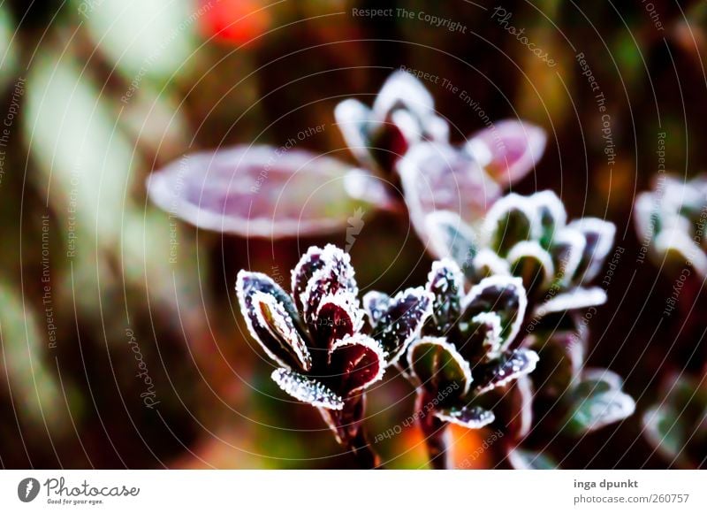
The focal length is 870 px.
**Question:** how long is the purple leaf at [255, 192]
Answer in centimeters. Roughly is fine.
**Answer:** approximately 4 centimetres

